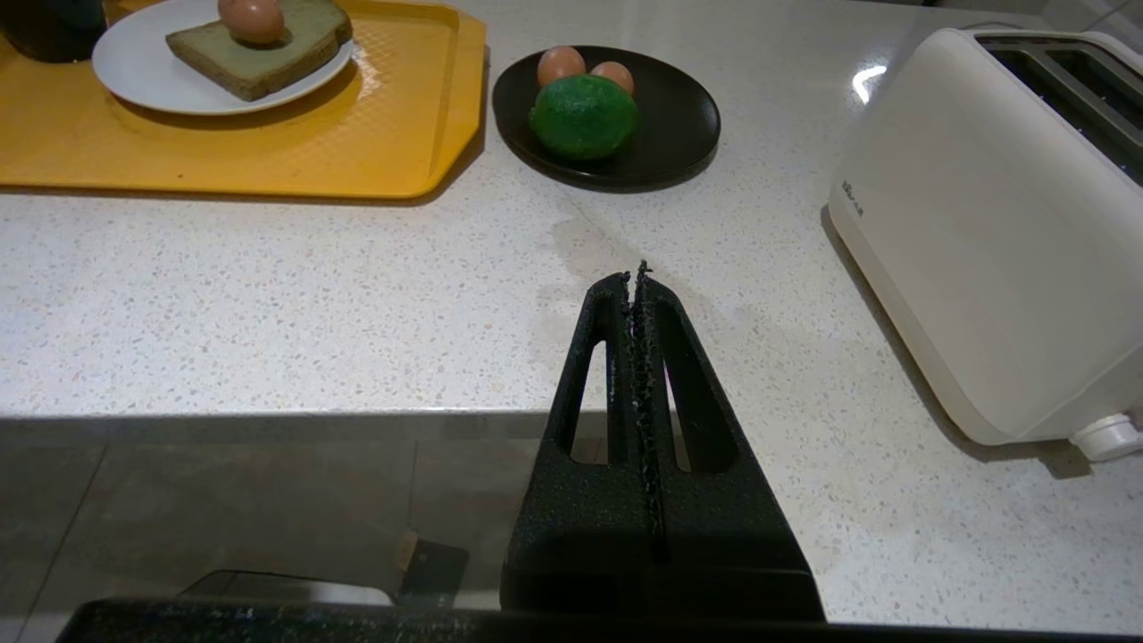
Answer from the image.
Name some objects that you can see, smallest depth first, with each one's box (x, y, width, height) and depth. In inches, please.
1. white toaster: [829, 29, 314, 431], 12.1 in
2. green avocado: [529, 74, 109, 87], 16.6 in
3. brown egg: [590, 62, 44, 33], 18.7 in
4. white plate: [92, 0, 262, 114], 18.7 in
5. brown egg: [538, 46, 48, 41], 18.7 in
6. yellow tray: [0, 0, 485, 198], 18.8 in
7. black plate: [493, 46, 228, 145], 19.1 in
8. bread slice: [166, 0, 186, 101], 19.4 in

